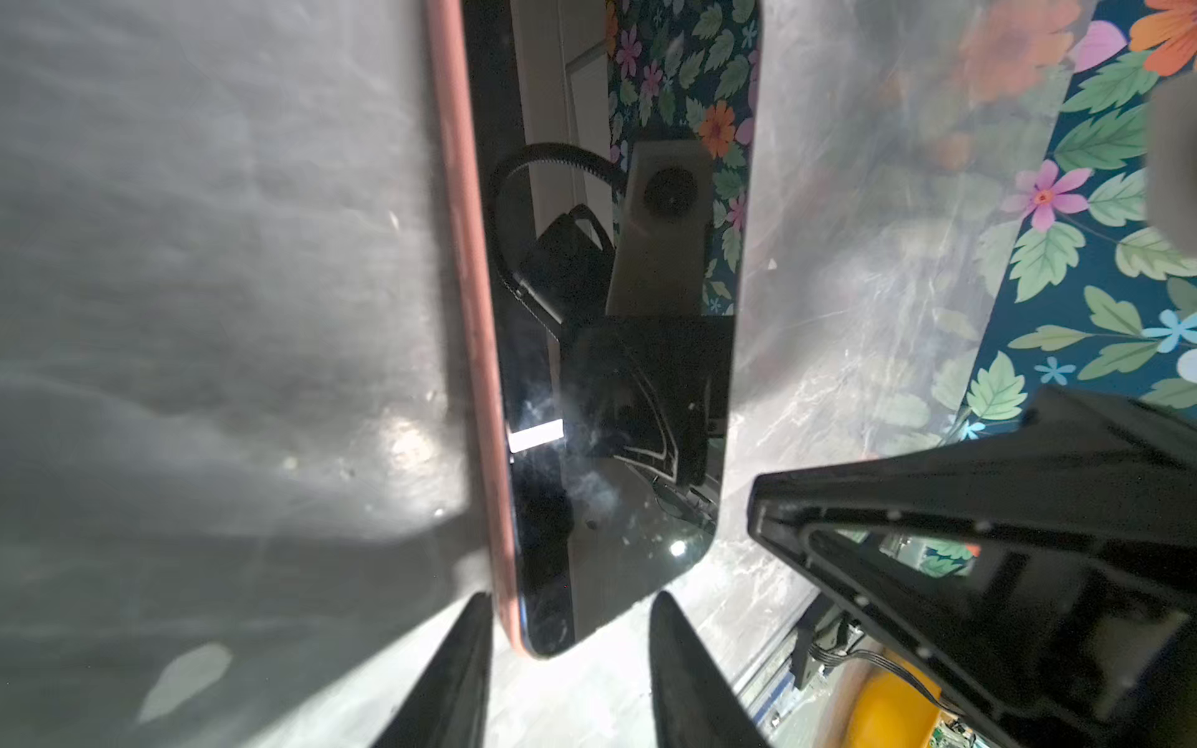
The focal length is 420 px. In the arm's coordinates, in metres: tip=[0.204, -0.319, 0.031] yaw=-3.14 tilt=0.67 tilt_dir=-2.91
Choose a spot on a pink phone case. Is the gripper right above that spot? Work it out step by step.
Pink phone case: pixel (469, 325)
Where the gripper would land: (540, 584)
Error right in the image ~ -0.011 m
Error up in the image ~ 0.061 m
Image right, in the arm's axes = (cos(yaw), sin(yaw)) = (cos(-3.14), sin(-3.14)) = (-1.000, -0.002)
Image up, in the arm's axes = (-sin(yaw), cos(yaw)) = (0.002, -1.000)
Move = error right * image right + error up * image up = -0.011 * (-1.000, -0.002) + 0.061 * (0.002, -1.000) = (0.011, -0.061) m
Goal = tip + move = (0.204, -0.319) + (0.011, -0.061) = (0.215, -0.380) m
Length of the move = sqrt(0.011**2 + (-0.061)**2) = 0.062 m
Lined up (within 0.02 m)? 0.062 >= 0.02, so no
